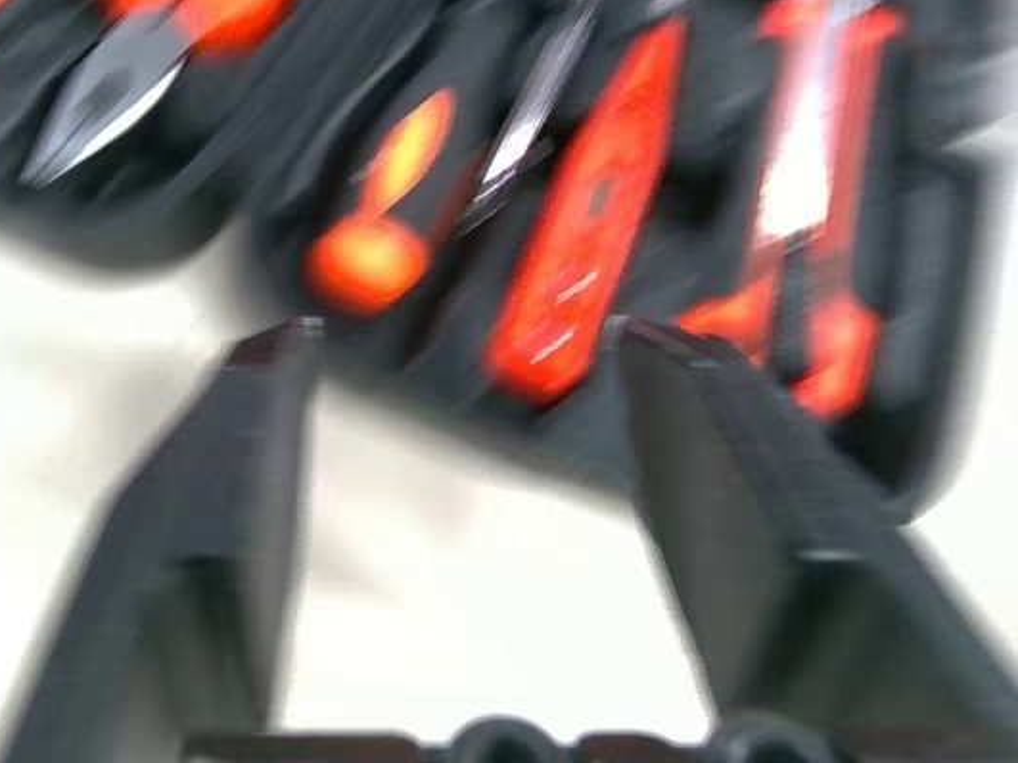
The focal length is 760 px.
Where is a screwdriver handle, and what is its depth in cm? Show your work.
Position in the image: (418, 158)
Edges: (370, 129), (471, 179)
Apparent span = sqrt((471 - 370)**2 + (179 - 129)**2) = 113 px
Physical span ~ 2.5 cm
Distance = focal length * physical span / apparent span = 760 * 2.5 / 113 = 16.8 cm
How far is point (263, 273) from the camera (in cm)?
14.6
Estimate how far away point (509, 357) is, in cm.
14.2
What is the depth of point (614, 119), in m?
0.169
